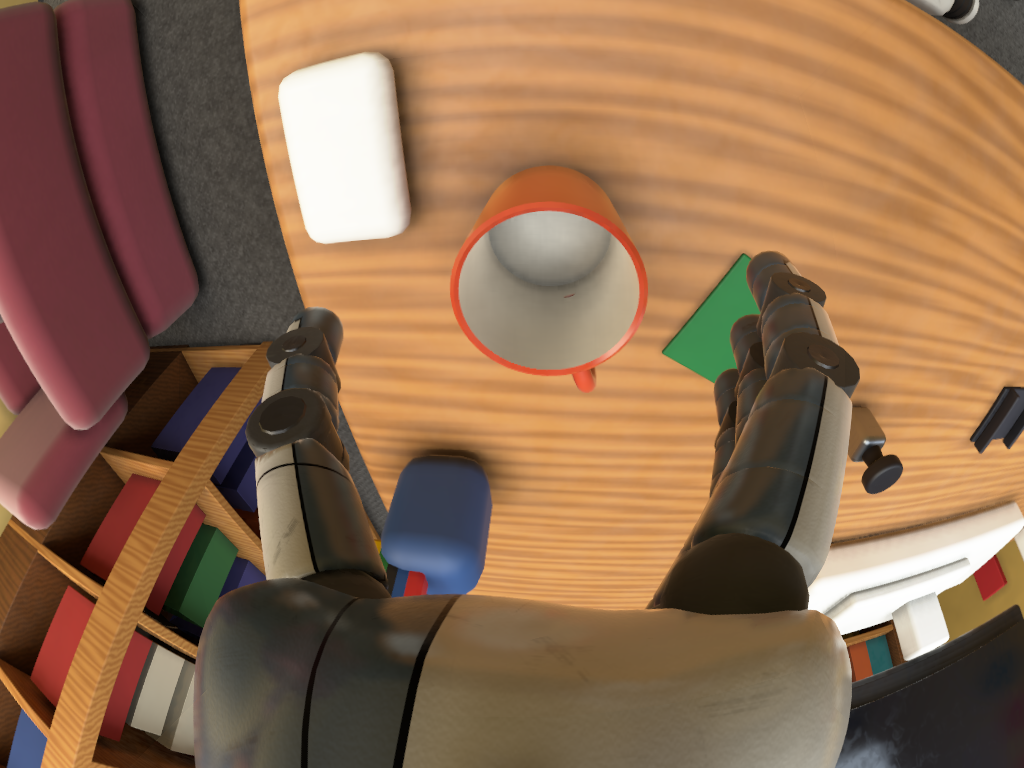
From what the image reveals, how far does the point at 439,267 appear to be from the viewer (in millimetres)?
284

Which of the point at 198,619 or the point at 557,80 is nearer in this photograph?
the point at 557,80

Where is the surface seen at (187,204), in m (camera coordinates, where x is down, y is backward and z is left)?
(-0.554, -0.958, 1.002)

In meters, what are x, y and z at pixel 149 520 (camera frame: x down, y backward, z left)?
(0.329, -0.721, 0.873)

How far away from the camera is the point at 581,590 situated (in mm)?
612

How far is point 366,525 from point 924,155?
0.397m

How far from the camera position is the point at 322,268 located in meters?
0.289

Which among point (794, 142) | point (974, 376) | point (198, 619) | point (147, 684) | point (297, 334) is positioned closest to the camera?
point (297, 334)

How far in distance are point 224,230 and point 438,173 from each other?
3.878 feet

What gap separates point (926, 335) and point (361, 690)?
477 millimetres

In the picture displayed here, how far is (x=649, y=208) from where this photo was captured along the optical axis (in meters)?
0.243

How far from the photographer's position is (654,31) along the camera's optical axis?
171 millimetres

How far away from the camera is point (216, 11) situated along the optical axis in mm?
591

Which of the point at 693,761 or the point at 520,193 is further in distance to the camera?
the point at 520,193

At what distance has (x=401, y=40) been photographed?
184 millimetres

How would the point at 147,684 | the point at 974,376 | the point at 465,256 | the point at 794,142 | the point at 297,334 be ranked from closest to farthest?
the point at 297,334 → the point at 465,256 → the point at 794,142 → the point at 974,376 → the point at 147,684

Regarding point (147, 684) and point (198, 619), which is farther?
point (198, 619)

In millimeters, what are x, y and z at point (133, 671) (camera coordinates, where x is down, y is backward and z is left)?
(715, -572, 941)

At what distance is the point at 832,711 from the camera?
2.2 centimetres

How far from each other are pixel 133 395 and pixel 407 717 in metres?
1.722

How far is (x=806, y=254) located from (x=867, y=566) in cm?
54.4

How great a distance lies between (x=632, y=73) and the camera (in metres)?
0.190

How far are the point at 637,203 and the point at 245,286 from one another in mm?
1314
